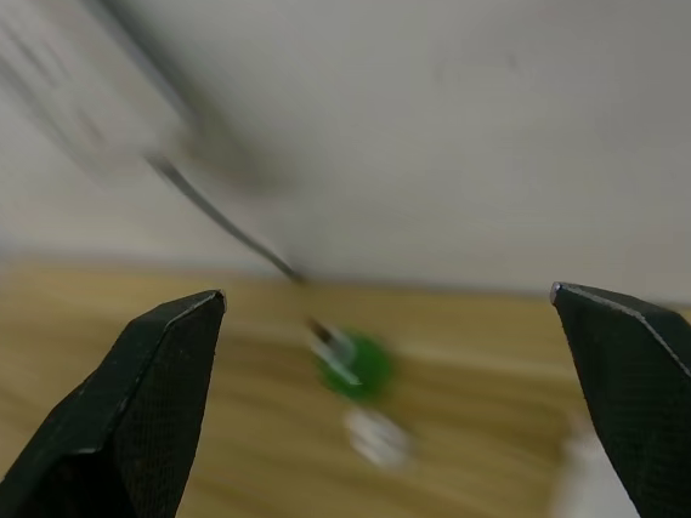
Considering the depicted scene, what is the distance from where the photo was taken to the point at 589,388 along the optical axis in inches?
3.48

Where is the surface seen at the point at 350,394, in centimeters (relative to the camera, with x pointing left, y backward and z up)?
(-0.3, -29.9, -8.6)

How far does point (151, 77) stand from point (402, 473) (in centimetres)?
25.7

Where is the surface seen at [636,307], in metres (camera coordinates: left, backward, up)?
(-0.049, -0.078, -0.008)

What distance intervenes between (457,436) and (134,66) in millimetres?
265

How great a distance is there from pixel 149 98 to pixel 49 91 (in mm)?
61

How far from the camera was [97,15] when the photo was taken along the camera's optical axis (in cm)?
20.2

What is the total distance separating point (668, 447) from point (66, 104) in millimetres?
287

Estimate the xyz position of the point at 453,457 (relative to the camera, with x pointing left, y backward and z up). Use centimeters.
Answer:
(-6.4, -27.8, -11.7)

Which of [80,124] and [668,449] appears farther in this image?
[80,124]

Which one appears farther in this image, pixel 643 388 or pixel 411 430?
pixel 411 430

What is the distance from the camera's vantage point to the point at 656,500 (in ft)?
0.229

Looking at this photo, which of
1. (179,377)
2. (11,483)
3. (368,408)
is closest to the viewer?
(11,483)

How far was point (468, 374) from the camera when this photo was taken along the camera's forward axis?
0.992ft

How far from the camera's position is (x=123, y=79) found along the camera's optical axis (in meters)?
0.226

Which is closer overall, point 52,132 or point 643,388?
point 643,388

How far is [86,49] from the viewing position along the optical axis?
8.54 inches

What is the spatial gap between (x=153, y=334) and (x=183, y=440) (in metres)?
0.019

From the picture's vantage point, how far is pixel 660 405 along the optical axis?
68 millimetres

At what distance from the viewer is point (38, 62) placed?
23.3 cm

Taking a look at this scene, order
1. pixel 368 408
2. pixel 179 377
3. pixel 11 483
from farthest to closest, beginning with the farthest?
pixel 368 408
pixel 179 377
pixel 11 483

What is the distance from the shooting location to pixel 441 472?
0.905ft
